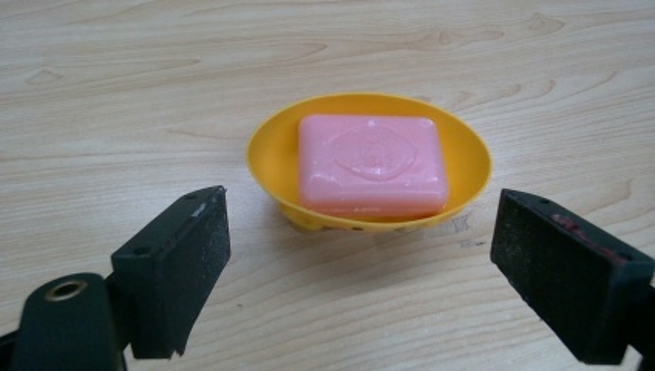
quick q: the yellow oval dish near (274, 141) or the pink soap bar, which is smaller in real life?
the pink soap bar

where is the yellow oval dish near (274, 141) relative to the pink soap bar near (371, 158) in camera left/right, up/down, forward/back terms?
0.051 meters to the left, 0.010 meters up and 0.010 meters forward

